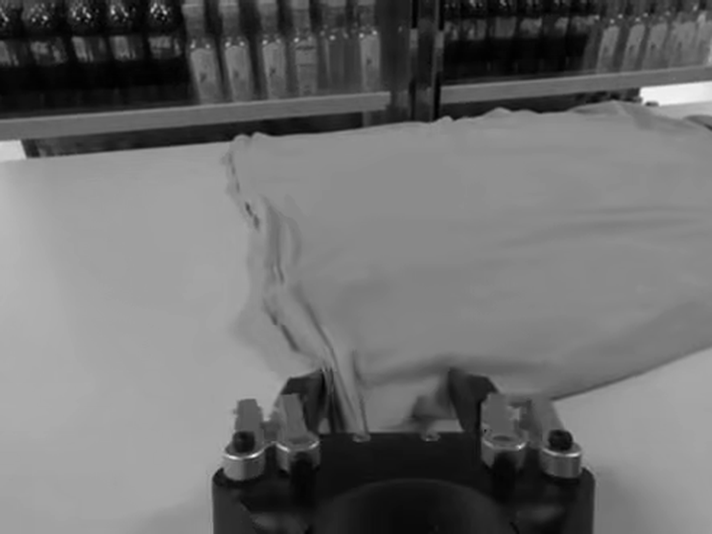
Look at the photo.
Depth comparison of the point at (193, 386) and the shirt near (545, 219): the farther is the shirt near (545, 219).
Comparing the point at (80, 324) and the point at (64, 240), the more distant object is the point at (64, 240).
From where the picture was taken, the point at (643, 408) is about 21.3 centimetres away.
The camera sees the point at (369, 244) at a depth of 32.1 centimetres.
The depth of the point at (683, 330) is 25.0 centimetres.
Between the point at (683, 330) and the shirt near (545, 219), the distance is 12.4 centimetres.
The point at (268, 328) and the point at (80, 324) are 10.3 centimetres apart.
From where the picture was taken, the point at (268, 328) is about 25.9 centimetres away.
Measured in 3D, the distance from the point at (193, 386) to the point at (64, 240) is 18.1 centimetres.
